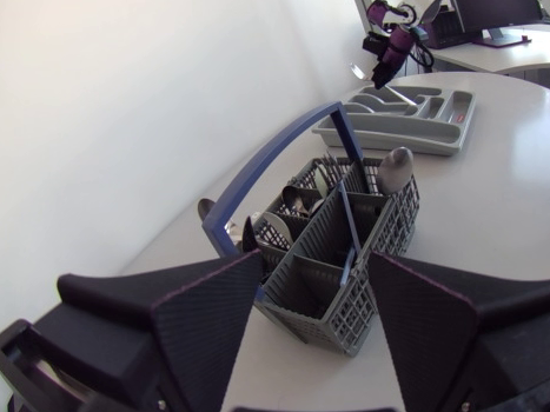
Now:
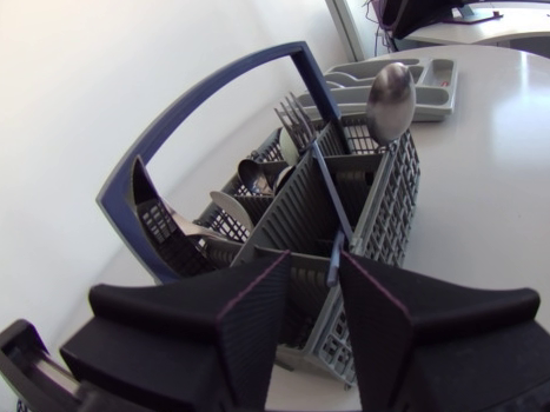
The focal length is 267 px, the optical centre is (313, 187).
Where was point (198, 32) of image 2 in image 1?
[240, 43]
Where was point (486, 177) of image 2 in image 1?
[477, 213]
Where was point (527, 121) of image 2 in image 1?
[525, 164]
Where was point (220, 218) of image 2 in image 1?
[266, 228]
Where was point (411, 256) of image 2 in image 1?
hidden
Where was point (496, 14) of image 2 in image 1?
[524, 39]
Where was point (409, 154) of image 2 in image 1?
[409, 196]
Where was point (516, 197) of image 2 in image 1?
[497, 233]
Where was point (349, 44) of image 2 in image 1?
hidden
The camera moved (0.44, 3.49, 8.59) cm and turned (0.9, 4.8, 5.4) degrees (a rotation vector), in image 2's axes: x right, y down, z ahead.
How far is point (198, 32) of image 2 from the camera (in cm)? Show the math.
In image 1: (240, 43)
Lens distortion: too large to triangulate
Estimated depth ≈ 64.1 cm
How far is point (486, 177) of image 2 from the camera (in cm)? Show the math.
In image 1: (477, 213)
Lens distortion: too large to triangulate
Estimated depth ≈ 28.0 cm
